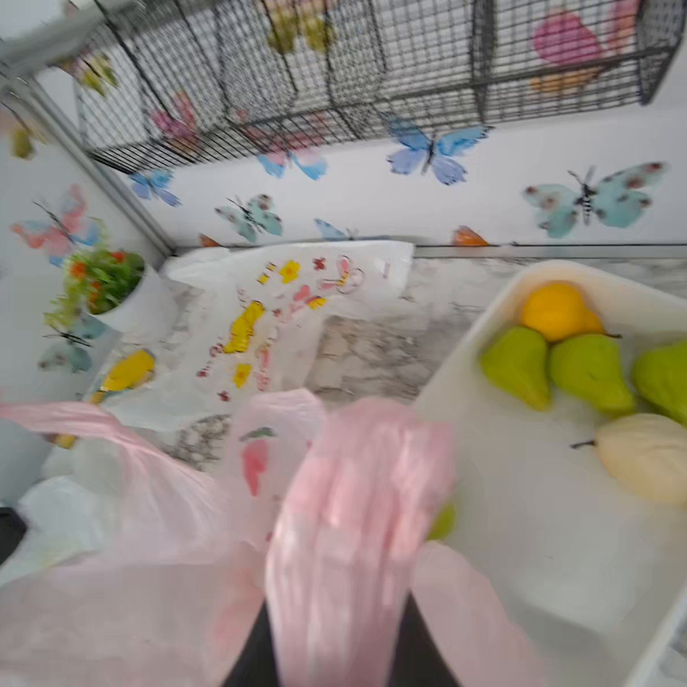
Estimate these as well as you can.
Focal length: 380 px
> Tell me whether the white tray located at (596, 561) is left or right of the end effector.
right
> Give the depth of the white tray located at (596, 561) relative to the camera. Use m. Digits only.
0.354
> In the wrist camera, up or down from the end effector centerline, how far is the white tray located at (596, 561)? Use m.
down by 0.240
